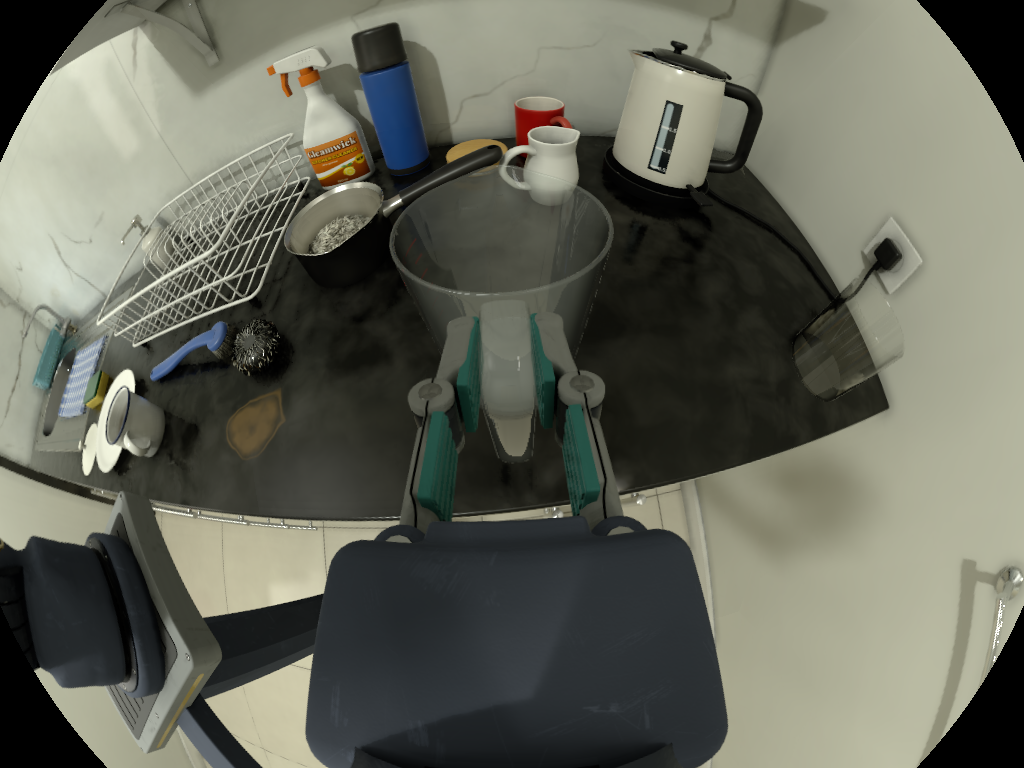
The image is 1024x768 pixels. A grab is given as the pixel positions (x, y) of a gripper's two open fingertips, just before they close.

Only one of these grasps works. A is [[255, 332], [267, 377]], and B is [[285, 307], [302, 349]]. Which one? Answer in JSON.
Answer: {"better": "A", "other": "misses"}

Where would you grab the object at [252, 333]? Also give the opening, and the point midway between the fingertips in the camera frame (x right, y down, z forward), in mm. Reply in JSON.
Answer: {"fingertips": [[242, 382], [282, 323]], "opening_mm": 90, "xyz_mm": [-306, -39, 332]}

